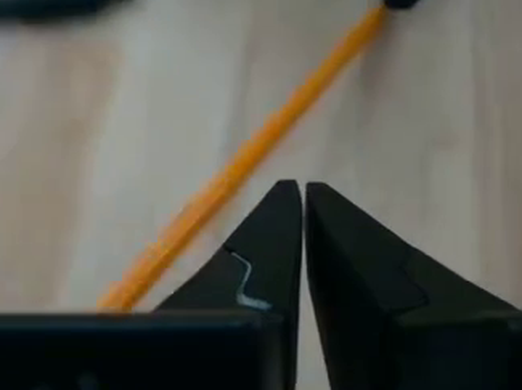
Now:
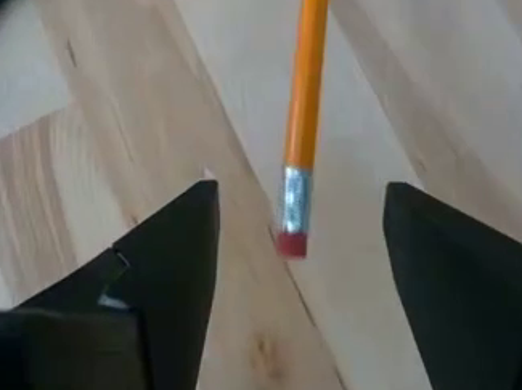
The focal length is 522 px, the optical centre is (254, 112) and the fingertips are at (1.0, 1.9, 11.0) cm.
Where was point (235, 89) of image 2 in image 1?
[92, 230]
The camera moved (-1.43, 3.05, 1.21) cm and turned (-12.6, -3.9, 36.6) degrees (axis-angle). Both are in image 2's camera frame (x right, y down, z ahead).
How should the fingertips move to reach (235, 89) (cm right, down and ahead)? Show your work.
In image 1: (92, 230)
Lens distortion: small
Without the rotation = (92, 230) rotated by (12.6, 3.9, -36.6) degrees = (196, 178)
Shift in y = 178 - 89 = 89 px
Pixels from centre = 178 - 112 = 66 px
Depth = (focal length · move down - pixels from centre · move ahead) / shift = (522 · 3.05 - 66 · 1.21) / 89 = (1592.1 - 79.86) / 89 = 1512.24 / 89 = 17.0 cm
Right of the camera = (x - centre x) · depth / focal length = (235 - 254) · 17.0 / 522 = -0.6 cm
Down from the camera = (y - centre y) · depth / focal length = (89 - 112) · 17.0 / 522 = -0.7 cm
Offset = (right, down, depth) - fingertips = (-0.6, -0.7, 17.0) - (1.0, 1.9, 11.0) = (-1.6, -2.6, 6.0) cm
Between the fingers? no
